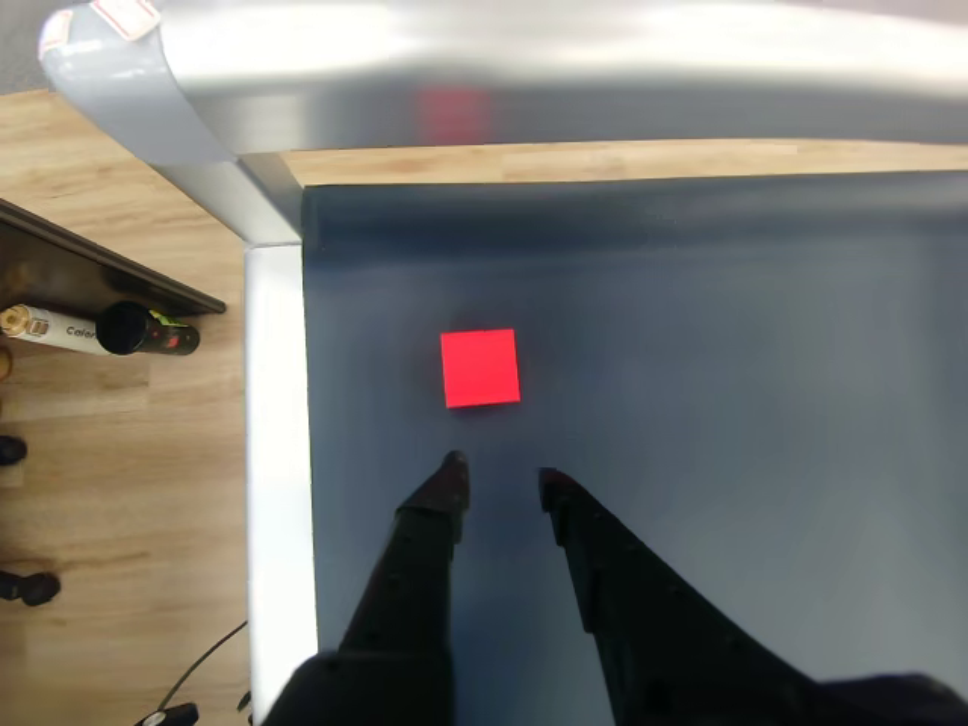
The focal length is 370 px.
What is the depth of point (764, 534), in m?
0.184
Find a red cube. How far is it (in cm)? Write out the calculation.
Location: (480, 368)
Opposite edges: (477, 330), (483, 403)
Size in pixels = sqrt((483 - 477)^2 + (403 - 330)^2) = 73 px
True size: about 3.0 cm
Depth = focal length * true size / size in pixels = 370 * 3.0 / 73 = 15.2 cm
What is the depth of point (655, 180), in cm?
20.4
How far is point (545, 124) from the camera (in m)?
0.119
